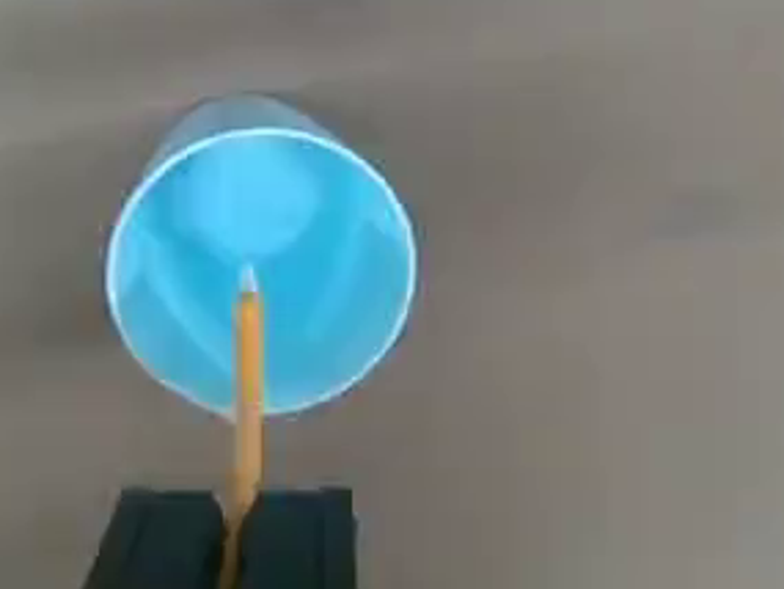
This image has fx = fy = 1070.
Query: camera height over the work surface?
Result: 32.6 centimeters
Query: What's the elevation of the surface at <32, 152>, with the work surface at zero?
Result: 0.0 centimeters
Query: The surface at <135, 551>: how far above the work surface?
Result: 21.8 centimeters
